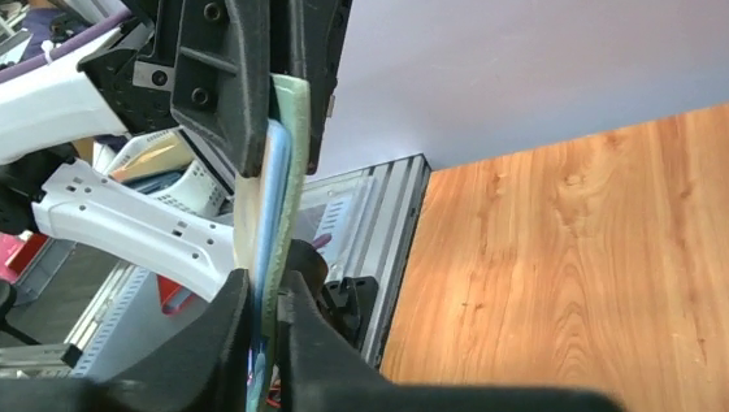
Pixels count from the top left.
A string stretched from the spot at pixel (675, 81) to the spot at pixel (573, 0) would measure 13.3 cm.
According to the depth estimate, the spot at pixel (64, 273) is 315.0 cm from the camera.
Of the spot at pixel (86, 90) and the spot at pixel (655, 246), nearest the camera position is the spot at pixel (86, 90).
